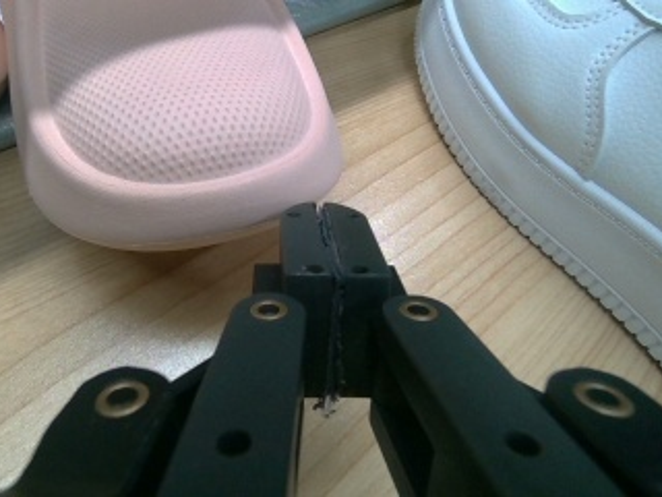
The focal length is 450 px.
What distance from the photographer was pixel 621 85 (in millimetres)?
142

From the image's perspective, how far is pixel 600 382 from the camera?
62 millimetres

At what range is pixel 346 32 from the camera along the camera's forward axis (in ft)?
0.72

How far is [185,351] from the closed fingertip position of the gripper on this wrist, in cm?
5.1

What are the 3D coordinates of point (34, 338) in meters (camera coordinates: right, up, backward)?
(-0.080, -0.024, -0.113)

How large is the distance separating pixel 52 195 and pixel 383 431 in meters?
0.09

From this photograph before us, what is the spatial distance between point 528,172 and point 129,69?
132 mm

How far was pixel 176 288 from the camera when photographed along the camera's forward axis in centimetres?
13.1

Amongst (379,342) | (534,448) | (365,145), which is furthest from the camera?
(365,145)

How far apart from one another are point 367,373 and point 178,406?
0.126 ft

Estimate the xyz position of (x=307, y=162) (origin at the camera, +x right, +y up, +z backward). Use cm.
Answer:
(-0.6, 1.9, -10.1)

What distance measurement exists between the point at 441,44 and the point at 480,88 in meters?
0.03

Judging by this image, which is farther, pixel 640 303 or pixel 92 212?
pixel 640 303

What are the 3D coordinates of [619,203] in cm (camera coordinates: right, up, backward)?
(8.8, 1.4, -14.5)

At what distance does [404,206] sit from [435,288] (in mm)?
34

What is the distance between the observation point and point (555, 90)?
15.2 centimetres

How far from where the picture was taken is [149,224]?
99 millimetres

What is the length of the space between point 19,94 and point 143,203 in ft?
0.15

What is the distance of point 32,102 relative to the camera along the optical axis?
0.10 meters

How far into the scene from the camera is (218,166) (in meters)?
0.10

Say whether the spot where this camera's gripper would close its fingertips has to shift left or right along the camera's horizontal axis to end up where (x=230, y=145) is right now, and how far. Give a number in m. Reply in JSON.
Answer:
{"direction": "left", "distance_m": 0.018}

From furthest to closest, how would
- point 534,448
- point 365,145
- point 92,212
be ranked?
point 365,145 → point 92,212 → point 534,448

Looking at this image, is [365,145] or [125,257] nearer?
[125,257]

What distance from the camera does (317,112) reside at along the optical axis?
0.357ft

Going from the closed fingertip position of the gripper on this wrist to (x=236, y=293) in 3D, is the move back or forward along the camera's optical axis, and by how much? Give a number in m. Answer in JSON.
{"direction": "forward", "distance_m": 0.027}

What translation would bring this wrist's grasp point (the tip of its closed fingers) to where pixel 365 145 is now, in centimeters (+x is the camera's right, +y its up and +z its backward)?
(1.9, 3.6, -7.3)

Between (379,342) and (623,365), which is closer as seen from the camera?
(379,342)
